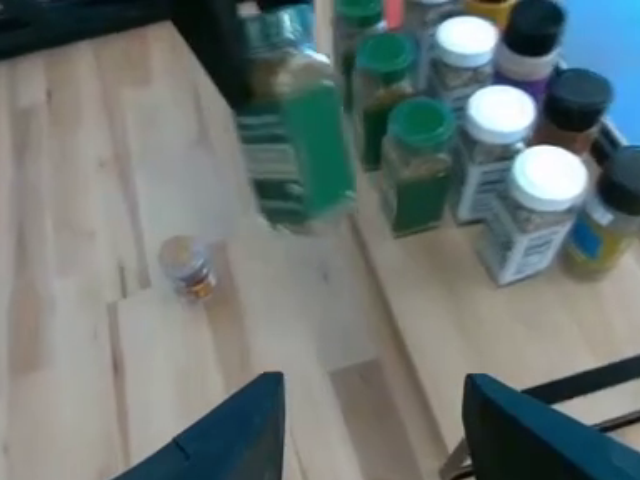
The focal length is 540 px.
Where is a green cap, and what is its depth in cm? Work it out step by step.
Pixel: (422, 125)
Opposite edges: (392, 113), (452, 133)
Size in pixels = sqrt((452 - 392)**2 + (133 - 113)**2) = 63 px
True size ~ 4.4 cm
Distance from the camera = focal length * true size / size in pixels = 540 * 4.4 / 63 = 37.7 cm
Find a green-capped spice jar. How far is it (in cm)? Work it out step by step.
Pixel: (419, 160)
Opposite edges: (383, 164), (453, 169)
Size in pixels = sqrt((453 - 383)**2 + (169 - 164)**2) = 70 px
True size ~ 5.1 cm
Distance from the camera = focal length * true size / size in pixels = 540 * 5.1 / 70 = 39.3 cm
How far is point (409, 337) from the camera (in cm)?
40.8
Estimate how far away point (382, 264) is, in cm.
44.1
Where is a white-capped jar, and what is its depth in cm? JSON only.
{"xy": [534, 215], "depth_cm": 34.8}
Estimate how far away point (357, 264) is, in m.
0.494
